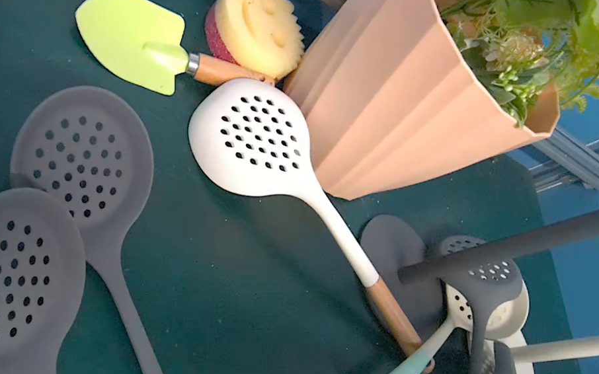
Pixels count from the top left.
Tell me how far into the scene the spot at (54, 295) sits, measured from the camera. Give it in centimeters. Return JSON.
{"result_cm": 25}

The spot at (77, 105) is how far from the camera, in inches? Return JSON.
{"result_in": 10}

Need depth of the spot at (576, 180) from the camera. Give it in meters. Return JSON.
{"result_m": 0.84}

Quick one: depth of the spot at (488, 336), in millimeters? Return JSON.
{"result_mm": 565}

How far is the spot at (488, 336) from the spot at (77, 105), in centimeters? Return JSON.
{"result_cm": 51}

